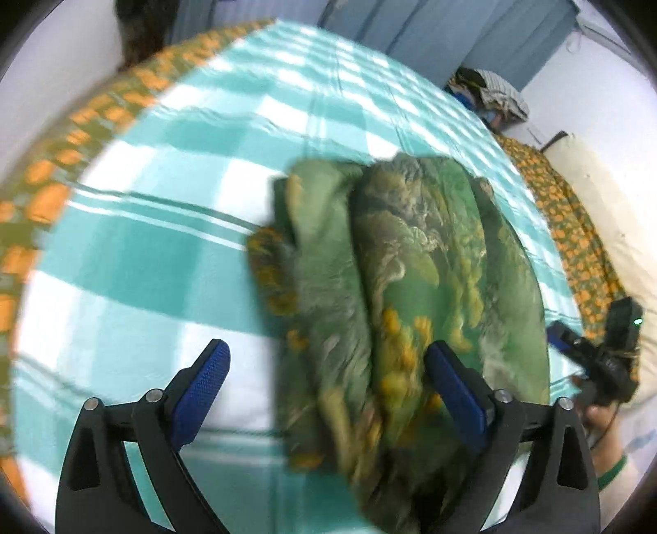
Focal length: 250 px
pixel (499,403) z-depth = 59 millimeters
pixel (337,94) z-depth = 380 millimeters
pixel (258,192) z-depth = 207 millimeters
pixel (221,316) z-depth = 153 millimeters
